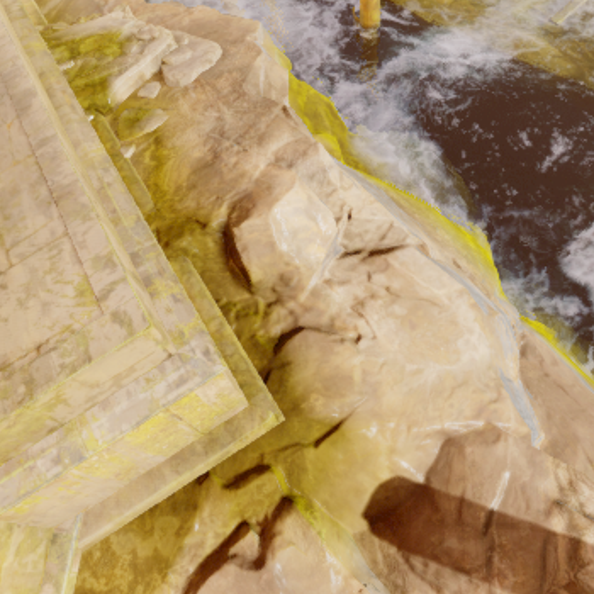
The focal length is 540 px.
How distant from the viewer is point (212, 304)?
4.22 m

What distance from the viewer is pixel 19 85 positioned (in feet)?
11.9

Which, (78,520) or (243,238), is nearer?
(78,520)

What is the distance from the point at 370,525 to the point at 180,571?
4.12 feet

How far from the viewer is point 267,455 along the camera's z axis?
3.96 m

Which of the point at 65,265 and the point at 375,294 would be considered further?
the point at 375,294

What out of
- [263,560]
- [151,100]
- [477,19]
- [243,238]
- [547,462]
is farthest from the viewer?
[477,19]

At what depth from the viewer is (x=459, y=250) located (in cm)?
519

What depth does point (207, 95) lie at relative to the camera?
5.30m

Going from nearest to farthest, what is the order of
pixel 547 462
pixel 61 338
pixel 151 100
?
pixel 61 338, pixel 547 462, pixel 151 100

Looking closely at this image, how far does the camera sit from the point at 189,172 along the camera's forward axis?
4.83m

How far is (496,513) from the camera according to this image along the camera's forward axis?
3.84 meters

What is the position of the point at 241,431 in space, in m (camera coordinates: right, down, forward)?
(-0.40, 0.87, 3.81)

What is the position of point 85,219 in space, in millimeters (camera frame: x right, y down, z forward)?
(-1244, -451, 3007)

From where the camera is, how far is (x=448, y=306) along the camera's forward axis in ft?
14.5

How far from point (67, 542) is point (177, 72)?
4428 mm

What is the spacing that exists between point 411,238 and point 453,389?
4.04ft

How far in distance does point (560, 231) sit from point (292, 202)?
150 inches

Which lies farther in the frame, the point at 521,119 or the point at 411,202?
the point at 521,119

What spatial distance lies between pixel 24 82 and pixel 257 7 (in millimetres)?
6574

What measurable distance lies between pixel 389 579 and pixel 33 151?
3.53 metres

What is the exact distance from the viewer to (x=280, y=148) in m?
4.86

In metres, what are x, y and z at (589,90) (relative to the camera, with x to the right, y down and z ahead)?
(3.26, -2.39, 6.49)
